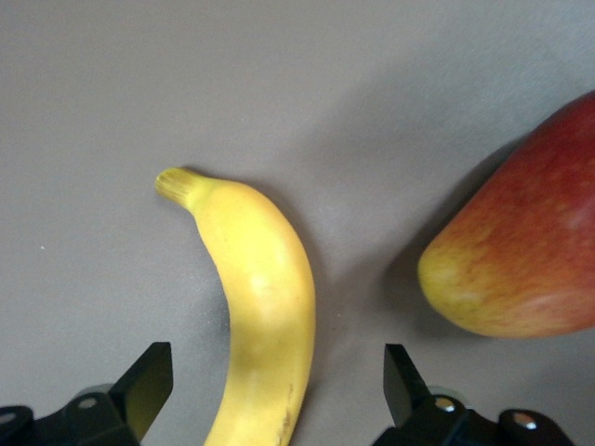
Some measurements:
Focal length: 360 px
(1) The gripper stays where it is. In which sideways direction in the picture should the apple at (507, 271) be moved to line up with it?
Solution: left
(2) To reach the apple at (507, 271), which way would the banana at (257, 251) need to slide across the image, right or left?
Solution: right
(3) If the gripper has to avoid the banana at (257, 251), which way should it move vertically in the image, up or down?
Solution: down
